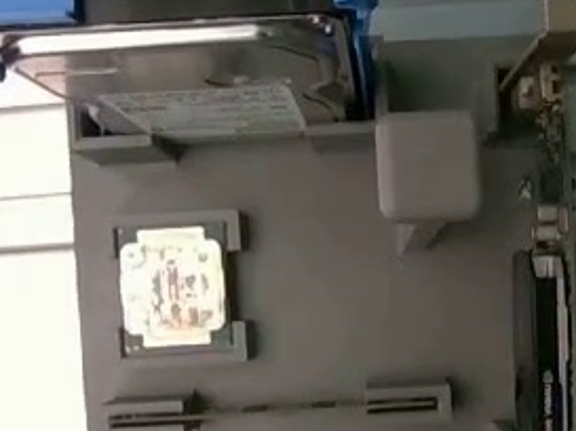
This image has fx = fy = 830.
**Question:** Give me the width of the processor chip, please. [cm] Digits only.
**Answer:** 4

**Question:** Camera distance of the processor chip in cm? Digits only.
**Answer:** 35

